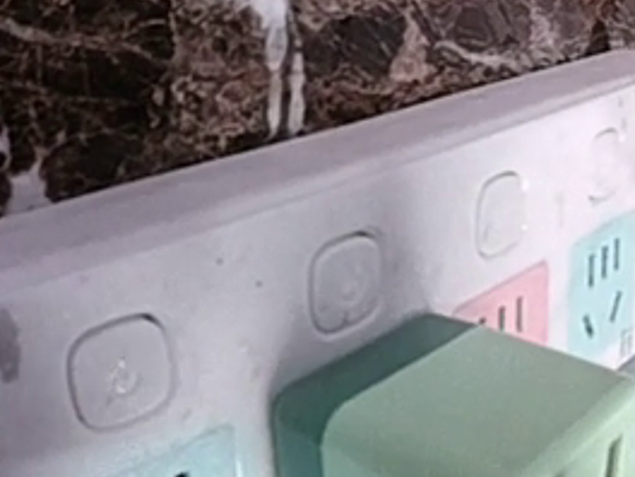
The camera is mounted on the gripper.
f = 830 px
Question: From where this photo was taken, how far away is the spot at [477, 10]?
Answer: Approximately 191 mm.

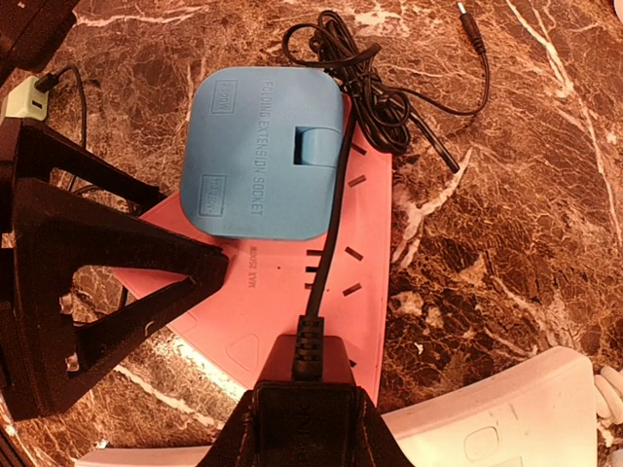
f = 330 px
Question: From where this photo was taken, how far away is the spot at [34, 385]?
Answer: Approximately 61 mm.

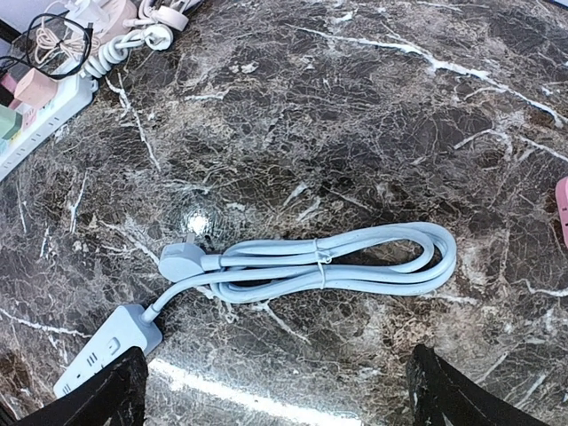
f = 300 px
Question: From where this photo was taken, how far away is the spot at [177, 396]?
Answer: Approximately 231 mm.

